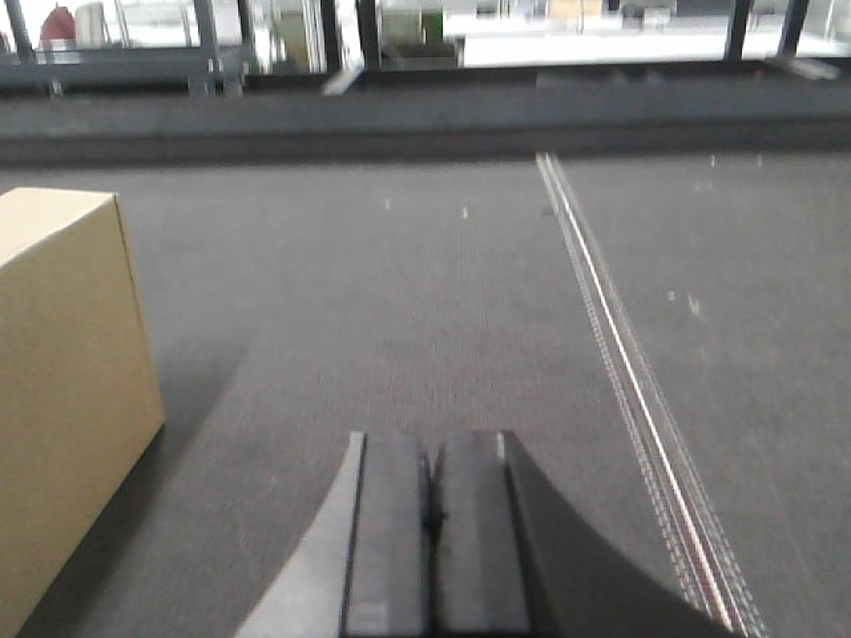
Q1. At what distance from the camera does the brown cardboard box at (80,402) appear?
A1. About 0.326 meters.

